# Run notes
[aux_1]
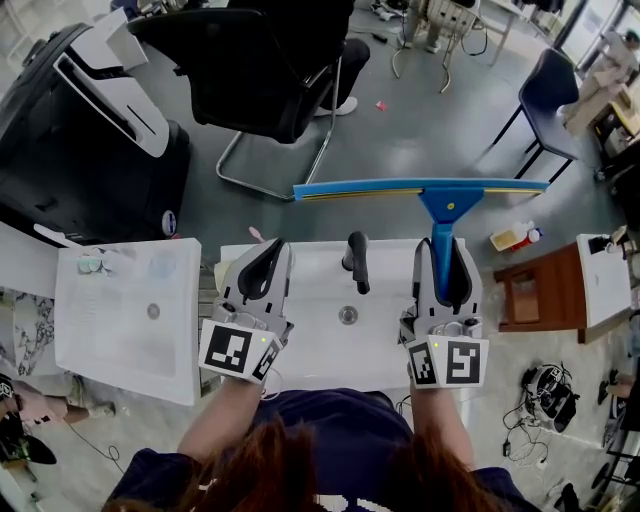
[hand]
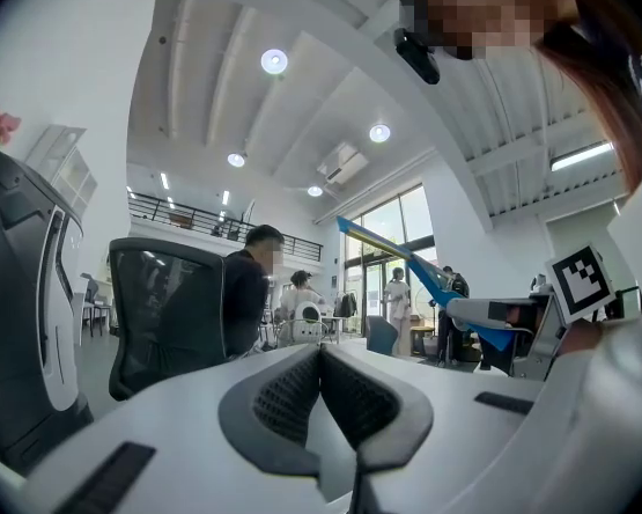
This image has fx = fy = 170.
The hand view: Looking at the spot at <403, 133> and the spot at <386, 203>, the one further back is the spot at <386, 203>.
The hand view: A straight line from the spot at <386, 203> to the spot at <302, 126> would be 374 centimetres long.
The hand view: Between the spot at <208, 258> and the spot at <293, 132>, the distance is 569 centimetres.
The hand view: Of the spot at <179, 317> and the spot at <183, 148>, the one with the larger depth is the spot at <183, 148>.
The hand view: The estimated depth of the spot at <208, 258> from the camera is 46 centimetres.
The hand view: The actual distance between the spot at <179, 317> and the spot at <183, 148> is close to 734 centimetres.
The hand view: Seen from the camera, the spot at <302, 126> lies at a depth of 448 centimetres.
